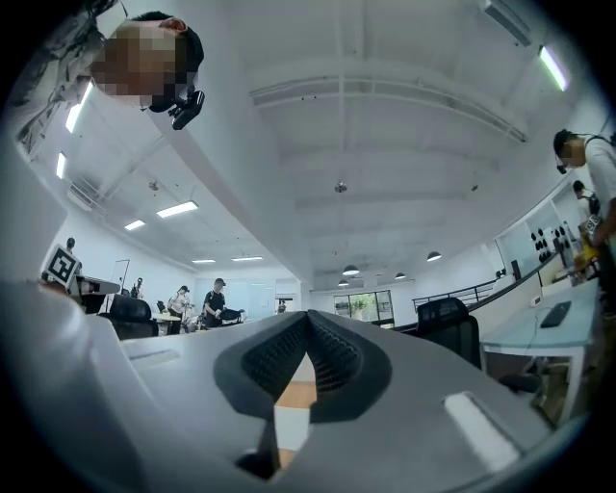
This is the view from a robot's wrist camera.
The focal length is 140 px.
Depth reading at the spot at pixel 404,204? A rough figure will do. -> 12 feet.
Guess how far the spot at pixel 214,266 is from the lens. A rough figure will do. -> 18 feet.
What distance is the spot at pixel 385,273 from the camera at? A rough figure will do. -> 21 feet.
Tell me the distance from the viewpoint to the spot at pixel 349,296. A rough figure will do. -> 20 feet.
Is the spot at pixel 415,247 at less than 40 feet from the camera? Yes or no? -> Yes.
